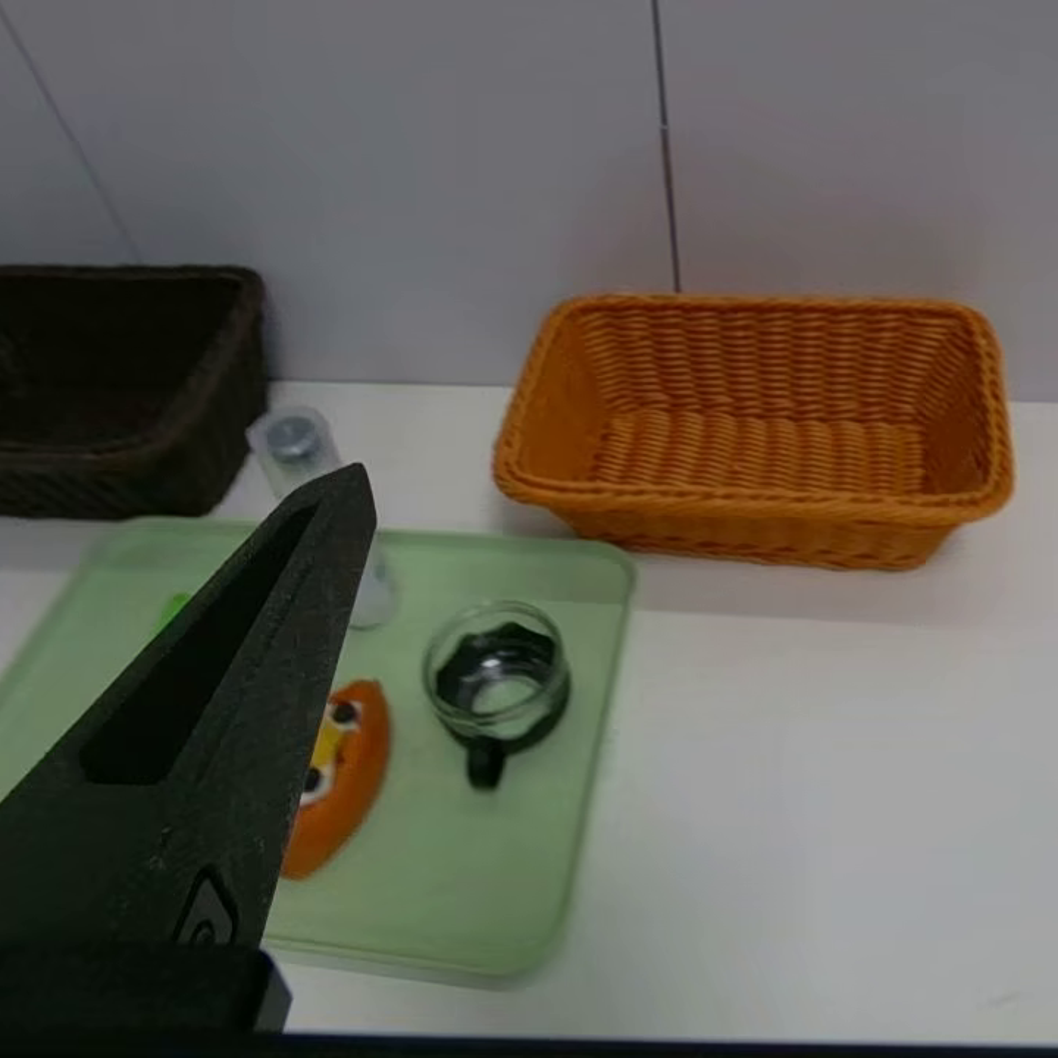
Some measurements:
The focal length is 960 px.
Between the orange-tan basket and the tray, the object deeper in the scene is the orange-tan basket.
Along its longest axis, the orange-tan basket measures 0.291 m.
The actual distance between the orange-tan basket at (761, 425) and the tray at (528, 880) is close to 0.349 m.
